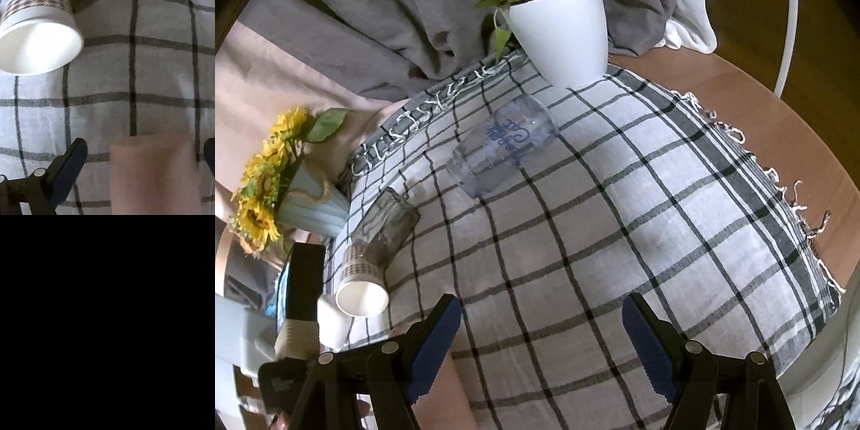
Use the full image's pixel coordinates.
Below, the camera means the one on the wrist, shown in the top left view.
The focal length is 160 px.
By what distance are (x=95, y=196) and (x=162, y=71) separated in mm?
136

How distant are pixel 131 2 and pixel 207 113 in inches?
5.14

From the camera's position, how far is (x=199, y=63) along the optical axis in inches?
4.93

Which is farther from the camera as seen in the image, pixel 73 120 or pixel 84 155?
pixel 73 120

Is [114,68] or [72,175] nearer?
[72,175]

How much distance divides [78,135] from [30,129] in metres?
0.05

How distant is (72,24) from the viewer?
0.09m

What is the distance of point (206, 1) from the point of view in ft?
0.39

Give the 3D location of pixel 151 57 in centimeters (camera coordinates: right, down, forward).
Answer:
(3.7, -4.4, 13.1)

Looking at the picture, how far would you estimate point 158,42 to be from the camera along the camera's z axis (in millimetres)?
129

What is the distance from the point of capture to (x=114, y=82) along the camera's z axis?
0.14 metres

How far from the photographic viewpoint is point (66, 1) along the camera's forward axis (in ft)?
0.32

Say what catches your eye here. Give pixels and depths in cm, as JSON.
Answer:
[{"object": "checked cloth", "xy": [160, 81], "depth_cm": 13.1}, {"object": "pink cup", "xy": [156, 195], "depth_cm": 10.3}]

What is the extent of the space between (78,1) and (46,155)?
0.15 m

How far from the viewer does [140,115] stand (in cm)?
13.5

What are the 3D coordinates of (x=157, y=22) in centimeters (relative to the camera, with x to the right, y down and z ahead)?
(4.4, -7.9, 12.8)

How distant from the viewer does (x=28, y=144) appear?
0.15m
